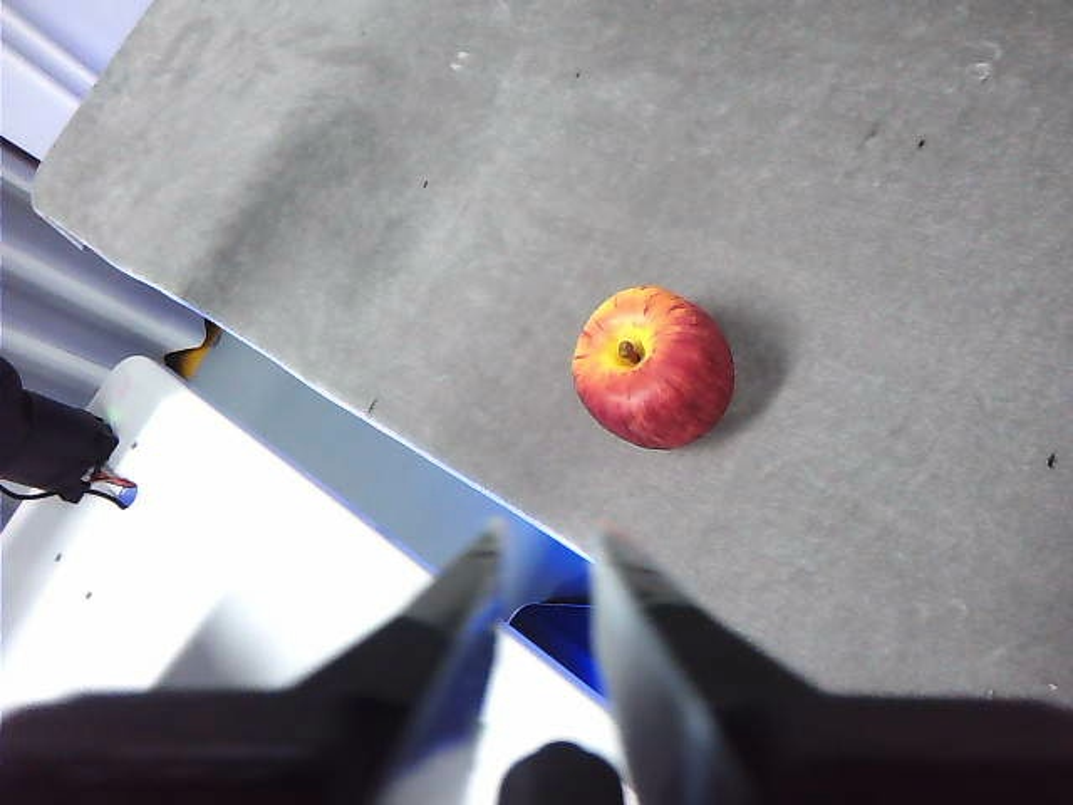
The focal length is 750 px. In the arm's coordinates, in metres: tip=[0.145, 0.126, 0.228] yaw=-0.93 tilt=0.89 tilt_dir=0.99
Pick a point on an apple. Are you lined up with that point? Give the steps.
Apple: at (654, 364)
Spot straight below the gripper: (748, 674)
Gap right in the picture ≈ -0.017 m
Gap up in the picture ≈ 0.118 m
Picture right, in the arm's axes = (cos(yaw), sin(yaw)) = (cos(-0.93), sin(-0.93)) = (0.598, -0.802)
Picture up, in the arm's axes = (-sin(yaw), cos(yaw)) = (0.802, 0.598)
Move = gap right · picture right + gap up · picture up = -0.017 · (0.598, -0.802) + 0.118 · (0.802, 0.598) = (0.084, 0.084) m
Goal = tip + move = (0.145, 0.126) + (0.084, 0.084) = (0.229, 0.210) m
Distance to move = √(0.084² + 0.084²) = 0.119 m
Lined up (within 0.02 m)? 0.119 ≥ 0.02, so no
